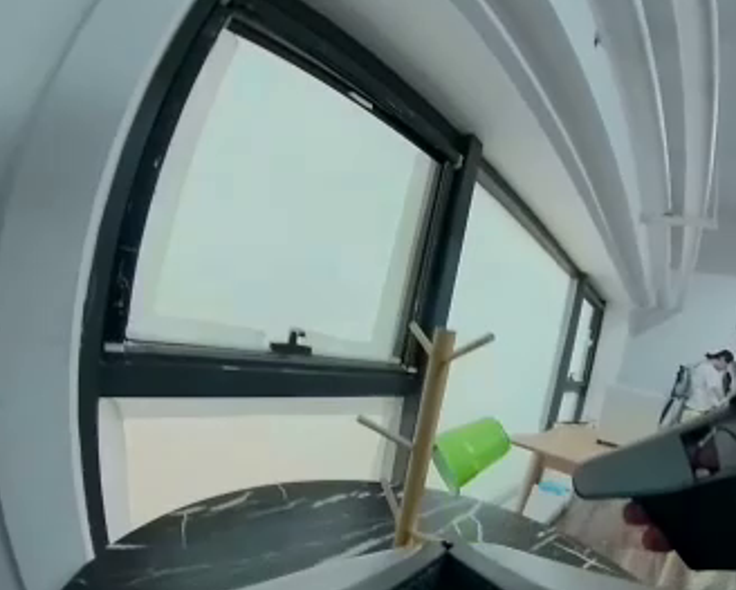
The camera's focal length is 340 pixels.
Report the depth value at the green cup.
I'd estimate 30.2 centimeters.
Find a wooden mug tree. Give the pixel, then the depth in cm.
(422,440), 30.1 centimeters
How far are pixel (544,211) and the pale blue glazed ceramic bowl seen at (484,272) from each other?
No pale blue glazed ceramic bowl in view, so I can't say.
Is pixel (434,135) less than 60 centimeters away from where the picture was taken? Write 1 for yes and 0 for no.
0
Is there a black marble table in this image? Write 1 for yes and 0 for no.
1
does pixel (396,108) sit further than 40 centimeters away from the lens
Write 1 for yes and 0 for no.
1
